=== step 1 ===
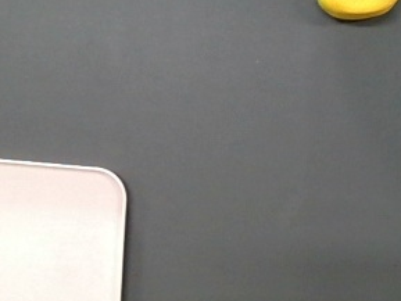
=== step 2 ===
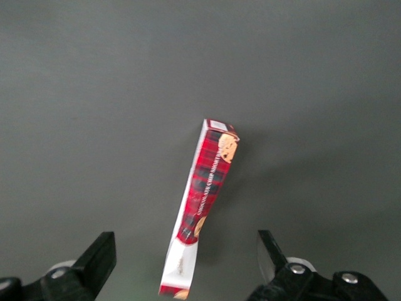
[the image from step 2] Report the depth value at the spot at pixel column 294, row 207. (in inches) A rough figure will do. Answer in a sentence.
From the lens, the spot at pixel column 294, row 207 is about 17 inches away.
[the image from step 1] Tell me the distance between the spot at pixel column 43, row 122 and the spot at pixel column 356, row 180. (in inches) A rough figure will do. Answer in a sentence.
From the spot at pixel column 43, row 122 to the spot at pixel column 356, row 180 it is 14 inches.
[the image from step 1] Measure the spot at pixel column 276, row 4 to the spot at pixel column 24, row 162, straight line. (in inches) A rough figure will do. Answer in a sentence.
The distance from the spot at pixel column 276, row 4 to the spot at pixel column 24, row 162 is 13 inches.
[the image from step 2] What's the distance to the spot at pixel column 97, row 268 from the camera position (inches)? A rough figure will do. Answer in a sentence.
The z-distance from the camera to the spot at pixel column 97, row 268 is 5 inches.
